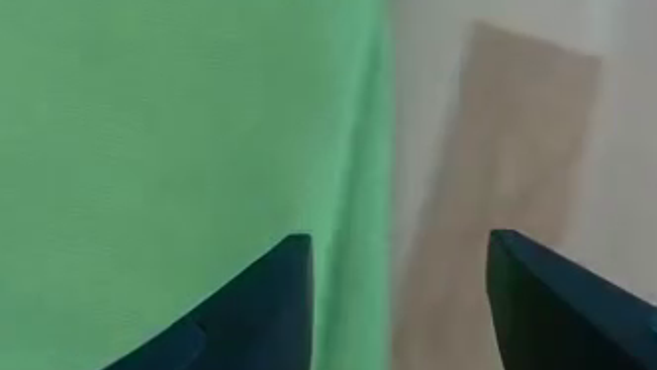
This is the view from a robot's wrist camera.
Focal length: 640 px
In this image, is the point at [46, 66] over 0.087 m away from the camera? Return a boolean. true
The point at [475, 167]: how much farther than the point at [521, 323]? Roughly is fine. 0.12 m
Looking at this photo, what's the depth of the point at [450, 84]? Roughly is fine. 0.21 m
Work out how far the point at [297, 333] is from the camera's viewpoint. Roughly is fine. 0.09 m
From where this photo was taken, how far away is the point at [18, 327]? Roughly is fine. 0.18 m
